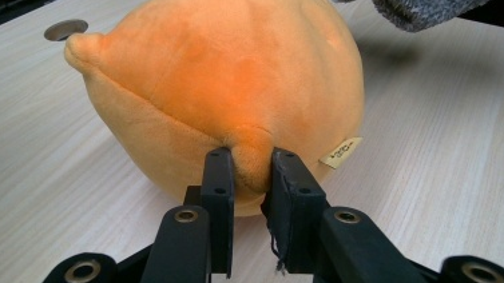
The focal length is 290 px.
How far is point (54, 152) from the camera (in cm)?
21.4
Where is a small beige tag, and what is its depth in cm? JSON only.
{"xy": [336, 158], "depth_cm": 11.9}
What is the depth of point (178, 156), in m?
0.102
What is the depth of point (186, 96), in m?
0.094
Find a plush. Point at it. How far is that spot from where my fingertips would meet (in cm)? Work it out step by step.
Where the fingertips would meet: pixel (249, 176), depth ≈ 11.4 cm
Plush: pixel (215, 72), depth ≈ 9.2 cm
Forward = object depth − fingertip depth = 9.2 − 11.4 = -2.2 cm
Right of the fingertips ≈ -1.2 cm
Down from the fingertips ≈ -3.5 cm
Total distance = √(forward² + right² + down²) = √((-2.2)² + (-1.2)² + (-3.5)²) = 4.3 cm
